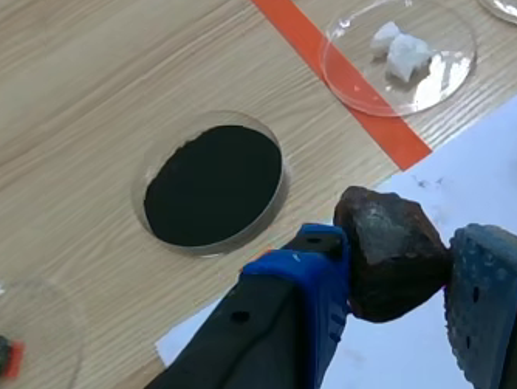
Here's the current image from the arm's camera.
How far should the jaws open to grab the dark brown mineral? Around 0.021 m
